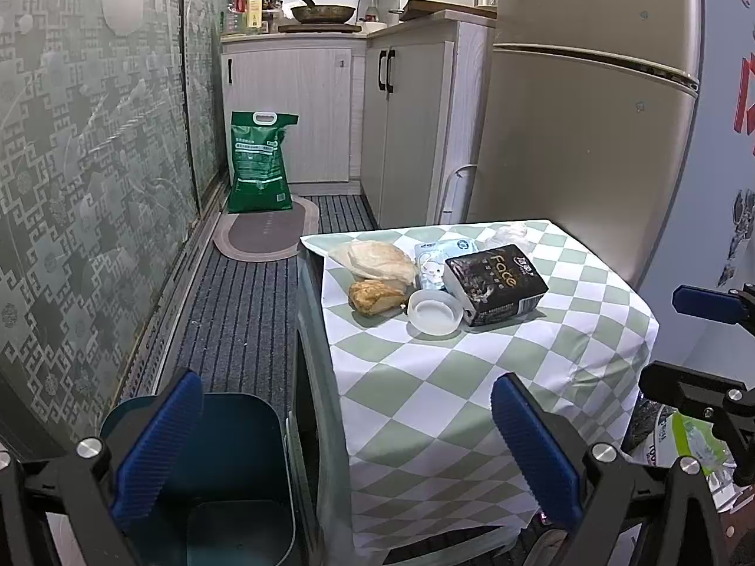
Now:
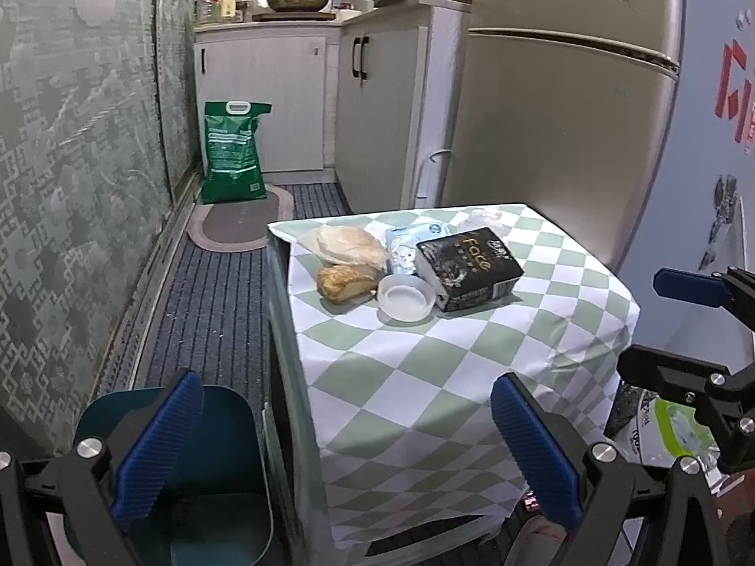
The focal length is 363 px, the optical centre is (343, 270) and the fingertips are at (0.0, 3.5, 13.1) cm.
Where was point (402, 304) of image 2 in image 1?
[431, 319]
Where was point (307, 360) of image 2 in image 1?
[340, 371]
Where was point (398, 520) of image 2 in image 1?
[418, 529]
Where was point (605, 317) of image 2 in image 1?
[625, 333]
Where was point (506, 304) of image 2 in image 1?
[531, 320]
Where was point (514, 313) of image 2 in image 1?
[538, 328]
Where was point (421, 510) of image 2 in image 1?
[441, 520]
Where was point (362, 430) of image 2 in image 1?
[391, 439]
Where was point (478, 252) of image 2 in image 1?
[504, 269]
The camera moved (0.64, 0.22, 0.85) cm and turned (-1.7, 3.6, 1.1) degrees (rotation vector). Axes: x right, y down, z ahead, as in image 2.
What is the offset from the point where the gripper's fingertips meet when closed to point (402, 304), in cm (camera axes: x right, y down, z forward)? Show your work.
Match in image 1: (431, 319)
Lens distortion: small
With the camera's turn undone = (431, 319) rotated by (1.7, -3.6, -1.1) degrees = (408, 306)
Shift in x = 408 − 402 = 6 px, too small to triangulate
Depth by eye ≈ 25.3 cm
Right of the camera = (x − centre x) × depth / focal length = (402 − 343) × 25.3 / 363 = 4.1 cm
Down from the camera = (y − centre y) × depth / focal length = (304 − 270) × 25.3 / 363 = 2.4 cm
Offset = (right, down, depth) − fingertips = (4.1, 2.4, 25.3) − (0.0, 3.5, 13.1) = (4.1, -1.1, 12.2) cm
Between the fingers? no
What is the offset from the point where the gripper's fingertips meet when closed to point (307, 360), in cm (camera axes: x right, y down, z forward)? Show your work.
Match in image 1: (340, 371)
Lens distortion: small
With the camera's turn undone = (340, 371) rotated by (1.7, -3.6, -1.1) degrees = (319, 360)
Shift in x = 319 − 307 = 12 px
Pixels from centre = 319 − 343 = -24 px
Depth = (focal length × move right − pixels from centre × move ahead) / shift = (363 × 0.64 − (-24) × 0.85) / 12 = (232.32 − (-20.4)) / 12 = 252.72 / 12 = 21.1 cm
Right of the camera = (x − centre x) × depth / focal length = (307 − 343) × 21.1 / 363 = -2.1 cm
Down from the camera = (y − centre y) × depth / focal length = (360 − 270) × 21.1 / 363 = 5.2 cm
Offset = (right, down, depth) − fingertips = (-2.1, 5.2, 21.1) − (0.0, 3.5, 13.1) = (-2.1, 1.7, 8.0) cm
Between the fingers? no
